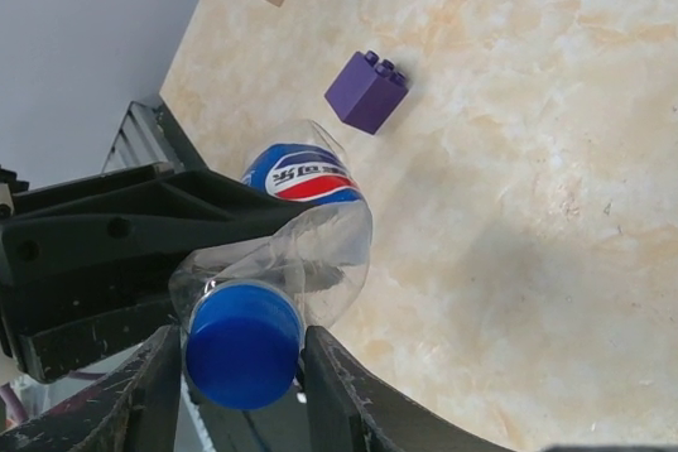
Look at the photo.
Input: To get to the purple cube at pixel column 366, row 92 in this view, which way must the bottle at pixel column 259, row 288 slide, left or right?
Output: Right
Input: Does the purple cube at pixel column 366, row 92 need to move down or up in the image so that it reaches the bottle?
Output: Down
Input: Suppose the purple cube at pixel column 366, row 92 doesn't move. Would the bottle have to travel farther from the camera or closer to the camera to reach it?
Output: Farther
